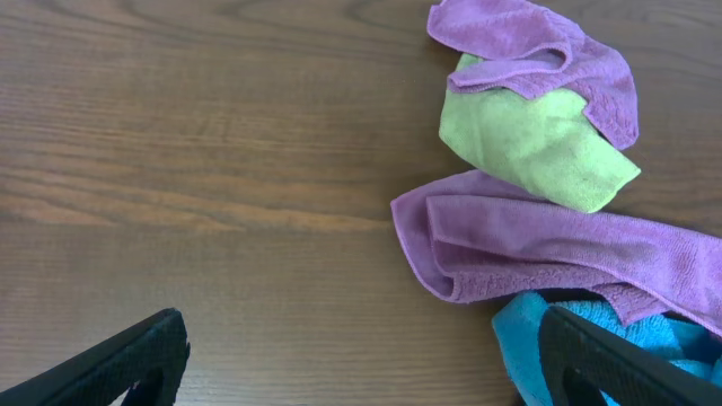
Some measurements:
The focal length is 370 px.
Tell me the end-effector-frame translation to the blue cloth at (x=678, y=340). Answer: 10.2 inches to the right / 6.0 inches down / 5.9 inches forward
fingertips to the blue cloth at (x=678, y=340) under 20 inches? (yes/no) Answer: yes
